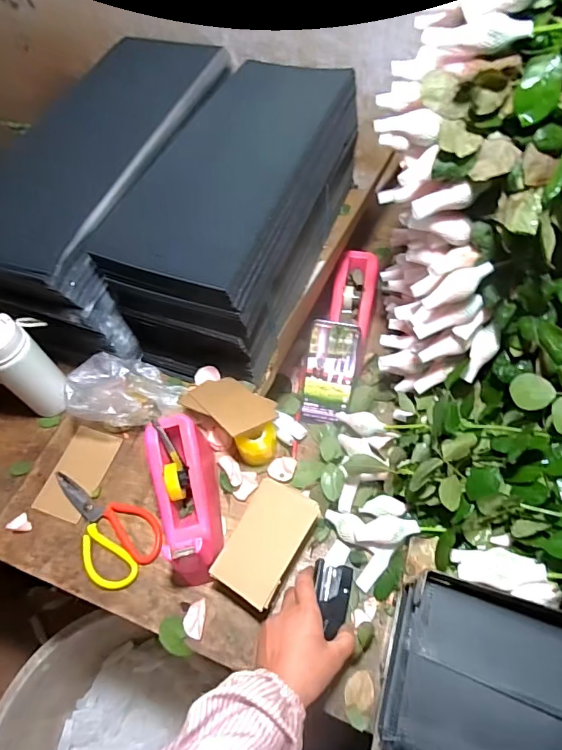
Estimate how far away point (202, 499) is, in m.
0.58
